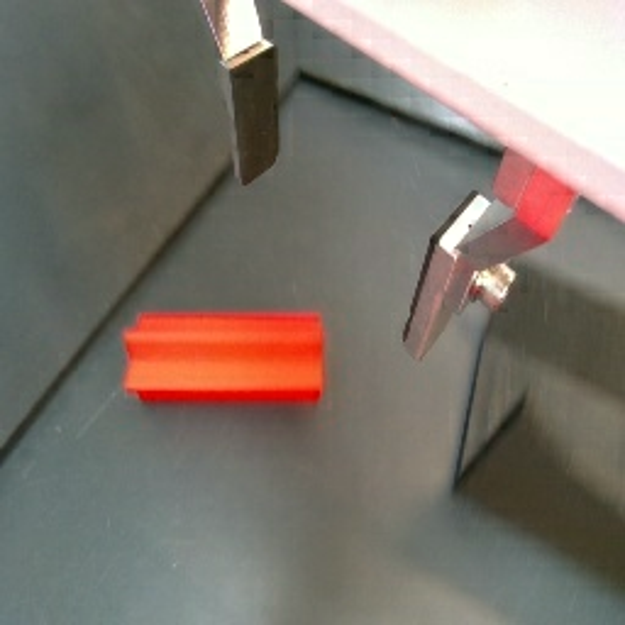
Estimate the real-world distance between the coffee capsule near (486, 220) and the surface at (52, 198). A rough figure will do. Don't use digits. no coffee capsule visible
Find a dark grey floor and give the pixel. (367, 513)
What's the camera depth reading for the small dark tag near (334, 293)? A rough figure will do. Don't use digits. no small dark tag in this image
Could you estimate how far the surface at (186, 286) is from the camera? A rough figure will do. Don't use digits. two hundred fifty millimetres
Distance of the surface at (404, 552) from the lens? A rough figure will do. Don't use digits. one hundred eighty-two millimetres
